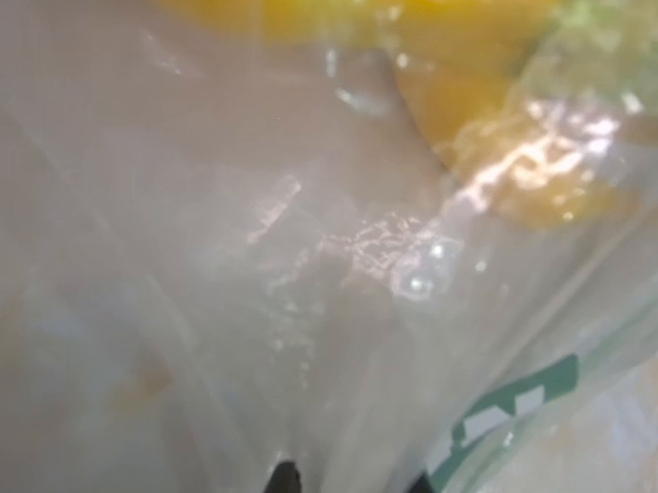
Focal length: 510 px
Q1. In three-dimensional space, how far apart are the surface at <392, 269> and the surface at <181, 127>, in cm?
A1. 6.7 centimeters.

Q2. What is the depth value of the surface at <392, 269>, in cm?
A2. 14.4 centimeters.

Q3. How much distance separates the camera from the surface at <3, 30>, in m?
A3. 0.117 meters.

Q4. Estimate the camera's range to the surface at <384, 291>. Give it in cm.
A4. 14.2 centimeters.

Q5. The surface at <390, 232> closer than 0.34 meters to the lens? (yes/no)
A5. Yes.

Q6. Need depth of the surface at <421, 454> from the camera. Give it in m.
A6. 0.139 meters.

